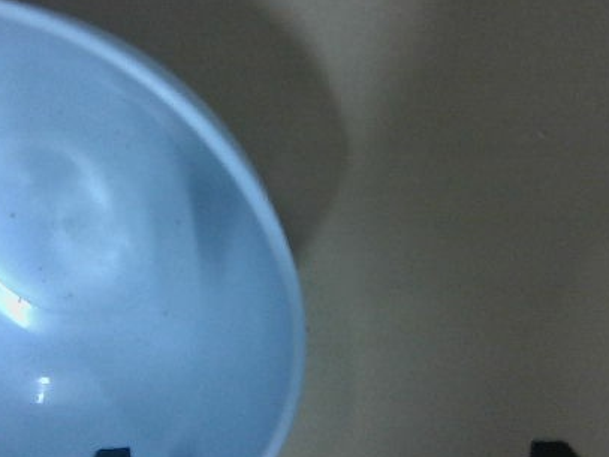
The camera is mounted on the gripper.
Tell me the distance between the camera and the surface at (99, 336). around 20.8 cm
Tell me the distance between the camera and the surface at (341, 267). around 20.3 cm
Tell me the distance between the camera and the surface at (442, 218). around 19.7 cm
